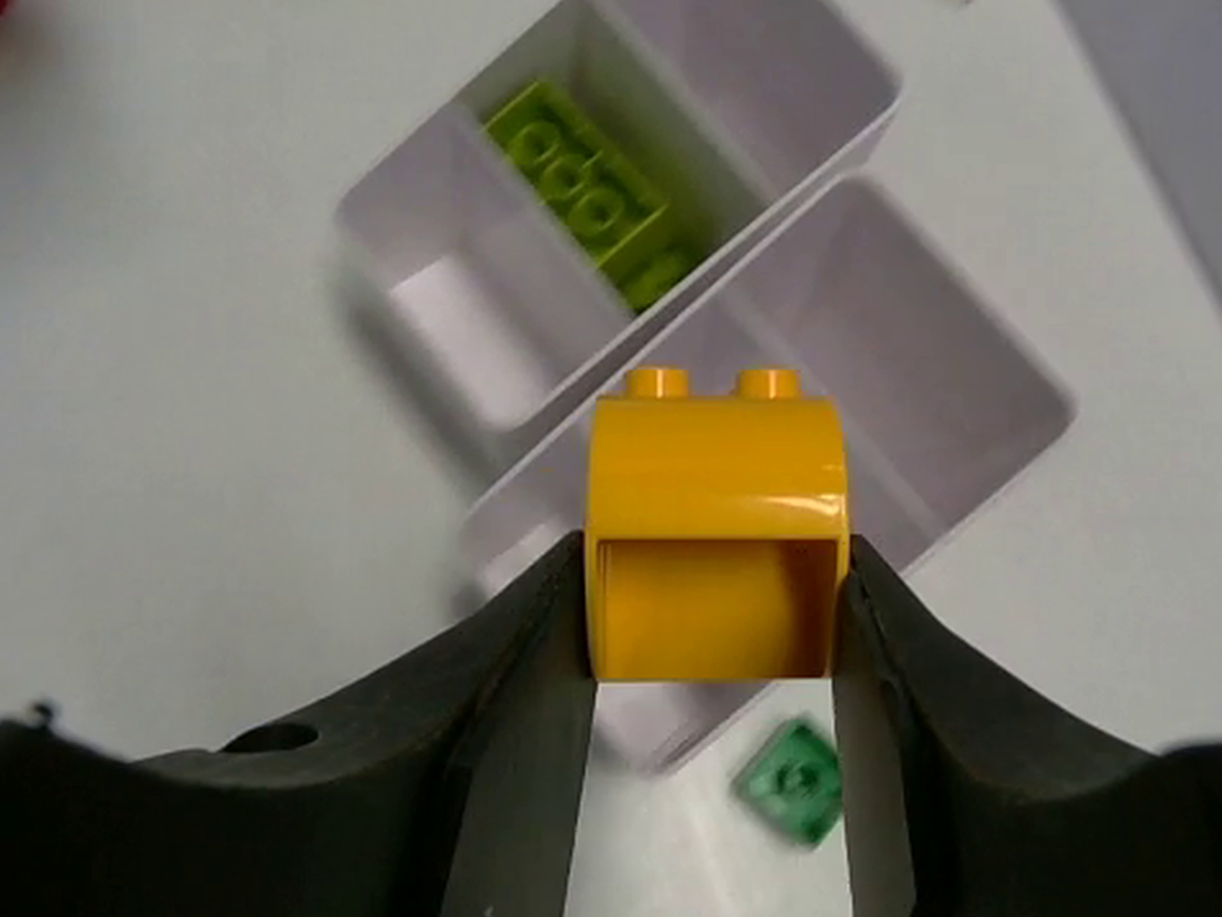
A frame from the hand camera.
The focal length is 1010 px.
[request] quick one: in the image, would the orange lego at (x=714, y=535) go down or up to get to the small dark green brick at (x=791, y=777)?
[reply] down
[request] The orange lego at (x=714, y=535) stays put; to reach it, must the small dark green brick at (x=791, y=777) move farther from the camera or closer to it?
[reply] closer
[request] Is a finger opening of 1.4 centimetres wide enough for the orange lego at (x=714, y=535)?
[reply] no
